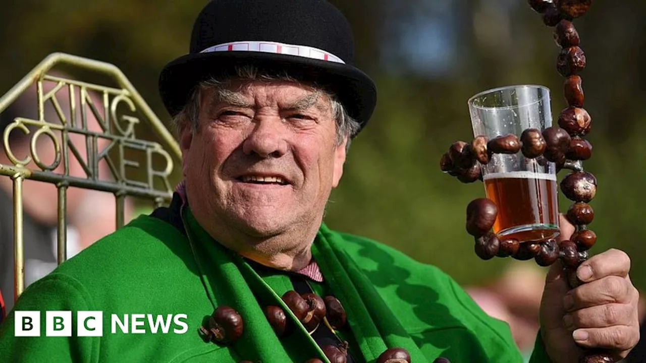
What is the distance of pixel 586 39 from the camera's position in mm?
9758

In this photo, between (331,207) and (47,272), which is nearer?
(47,272)

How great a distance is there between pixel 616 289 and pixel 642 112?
22.9 feet

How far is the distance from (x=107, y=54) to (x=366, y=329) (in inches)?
204

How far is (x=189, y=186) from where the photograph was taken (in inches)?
121

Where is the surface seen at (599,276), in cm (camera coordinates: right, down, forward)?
(76, 26, 267)

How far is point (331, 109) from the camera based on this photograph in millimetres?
3088

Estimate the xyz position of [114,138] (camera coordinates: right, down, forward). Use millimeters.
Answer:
(-778, -161, 3635)

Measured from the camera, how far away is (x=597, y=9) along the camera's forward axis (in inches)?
387

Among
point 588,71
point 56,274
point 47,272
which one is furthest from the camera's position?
point 588,71

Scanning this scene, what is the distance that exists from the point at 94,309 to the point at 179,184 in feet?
2.50

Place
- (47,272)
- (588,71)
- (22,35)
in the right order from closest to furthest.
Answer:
(47,272)
(22,35)
(588,71)

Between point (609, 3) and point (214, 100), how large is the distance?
25.1ft

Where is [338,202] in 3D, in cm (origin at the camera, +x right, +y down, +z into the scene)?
(13, 17, 771)

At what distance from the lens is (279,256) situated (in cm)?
305

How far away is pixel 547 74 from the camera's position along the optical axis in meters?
9.34

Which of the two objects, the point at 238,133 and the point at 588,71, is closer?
the point at 238,133

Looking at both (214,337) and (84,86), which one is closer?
(214,337)

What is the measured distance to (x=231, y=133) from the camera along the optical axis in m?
2.90

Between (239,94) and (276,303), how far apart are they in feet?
2.08

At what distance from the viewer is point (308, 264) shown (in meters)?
3.22

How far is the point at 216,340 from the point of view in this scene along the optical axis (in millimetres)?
2764

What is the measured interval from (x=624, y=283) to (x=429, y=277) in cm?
101
